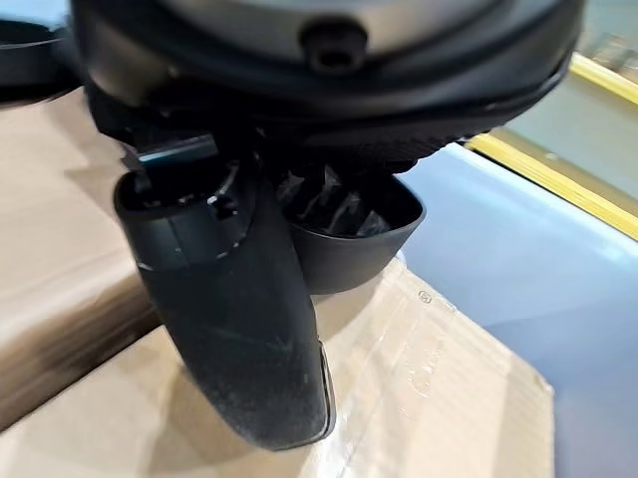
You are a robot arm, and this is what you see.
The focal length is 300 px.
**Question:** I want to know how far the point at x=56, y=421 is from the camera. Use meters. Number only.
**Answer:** 0.095

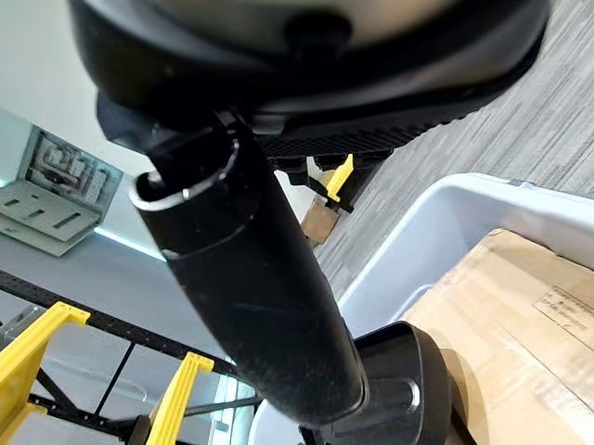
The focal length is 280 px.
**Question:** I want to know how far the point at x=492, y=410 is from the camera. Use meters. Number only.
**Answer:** 0.262

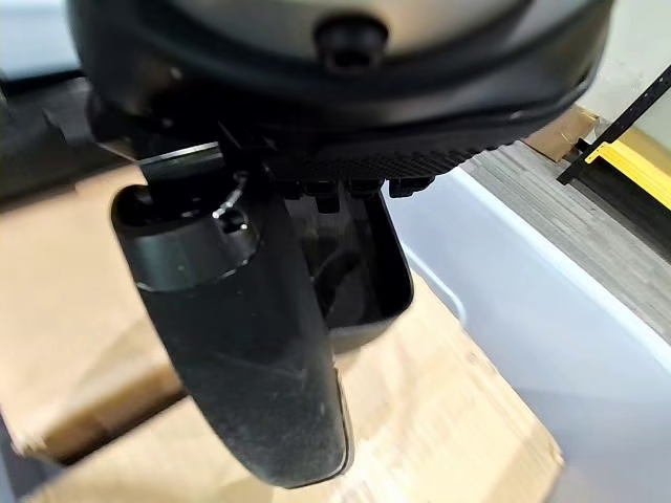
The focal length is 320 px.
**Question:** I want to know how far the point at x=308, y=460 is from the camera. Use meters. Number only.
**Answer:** 0.089

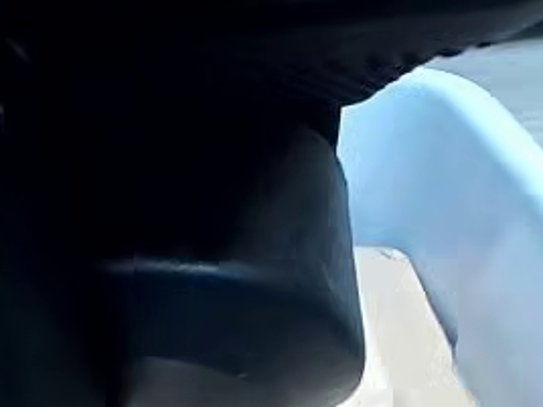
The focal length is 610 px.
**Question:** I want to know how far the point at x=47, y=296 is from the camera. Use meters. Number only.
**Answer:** 0.061

